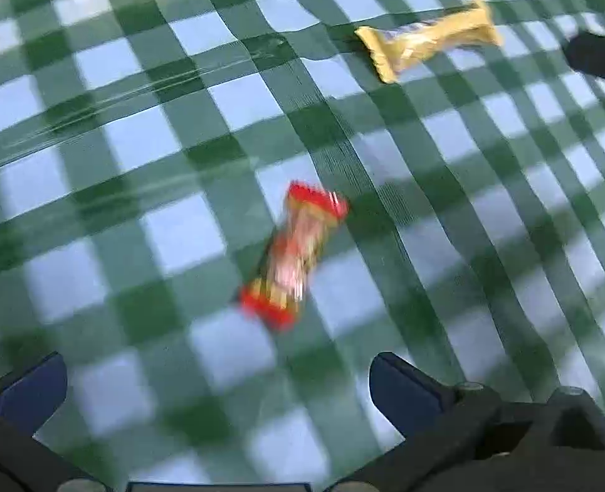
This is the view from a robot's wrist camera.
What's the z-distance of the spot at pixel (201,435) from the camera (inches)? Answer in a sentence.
The spot at pixel (201,435) sits 7.3 in from the camera.

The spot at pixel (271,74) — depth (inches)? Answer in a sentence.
The estimated depth of the spot at pixel (271,74) from the camera is 10.0 in.

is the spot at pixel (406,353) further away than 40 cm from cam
No.

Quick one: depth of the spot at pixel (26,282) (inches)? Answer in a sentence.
Looking through the camera, the spot at pixel (26,282) is about 7.3 in away.

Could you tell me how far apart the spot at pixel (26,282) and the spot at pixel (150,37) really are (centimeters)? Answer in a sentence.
A straight line from the spot at pixel (26,282) to the spot at pixel (150,37) would be 15.7 cm long.

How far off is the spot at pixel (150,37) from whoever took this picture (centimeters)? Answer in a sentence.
The camera sees the spot at pixel (150,37) at a depth of 24.4 cm.

